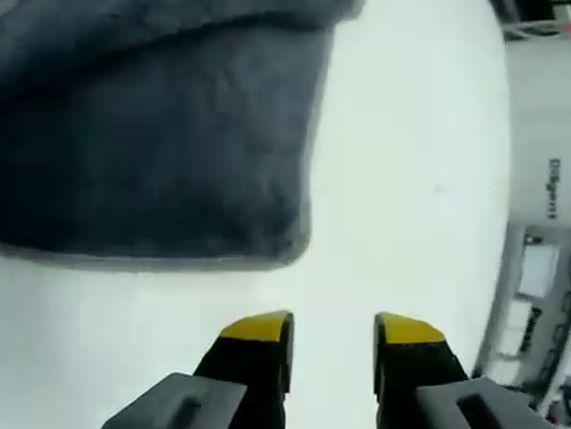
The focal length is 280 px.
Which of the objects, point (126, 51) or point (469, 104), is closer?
point (126, 51)

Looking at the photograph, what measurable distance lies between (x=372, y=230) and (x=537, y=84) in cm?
256.8

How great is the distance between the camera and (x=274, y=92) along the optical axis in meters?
0.148

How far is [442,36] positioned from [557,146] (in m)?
2.339

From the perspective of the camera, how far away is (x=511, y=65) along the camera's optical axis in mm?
1582

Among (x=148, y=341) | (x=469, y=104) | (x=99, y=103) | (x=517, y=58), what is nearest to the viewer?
(x=99, y=103)

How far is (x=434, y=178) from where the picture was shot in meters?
0.295

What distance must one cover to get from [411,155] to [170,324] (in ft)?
0.839

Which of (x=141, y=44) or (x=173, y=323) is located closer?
(x=141, y=44)

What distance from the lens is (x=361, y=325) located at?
24.0 cm

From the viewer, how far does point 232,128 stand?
137mm

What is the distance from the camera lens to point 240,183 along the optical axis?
0.145 metres

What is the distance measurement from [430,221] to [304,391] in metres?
0.234

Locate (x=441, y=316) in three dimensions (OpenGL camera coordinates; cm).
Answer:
(23.8, -16.8, -36.9)

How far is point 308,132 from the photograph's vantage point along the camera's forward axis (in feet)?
0.558

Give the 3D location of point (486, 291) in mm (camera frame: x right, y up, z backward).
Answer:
(509, -217, -570)

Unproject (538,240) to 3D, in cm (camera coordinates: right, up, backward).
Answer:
(183.5, -25.0, -141.9)

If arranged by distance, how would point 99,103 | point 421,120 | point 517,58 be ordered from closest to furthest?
point 99,103
point 421,120
point 517,58

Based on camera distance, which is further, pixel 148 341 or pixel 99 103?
pixel 148 341

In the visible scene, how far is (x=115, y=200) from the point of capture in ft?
0.361

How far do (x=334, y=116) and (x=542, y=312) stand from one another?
260.6 centimetres

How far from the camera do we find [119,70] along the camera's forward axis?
0.322 ft

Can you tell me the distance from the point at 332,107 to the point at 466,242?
36.6cm
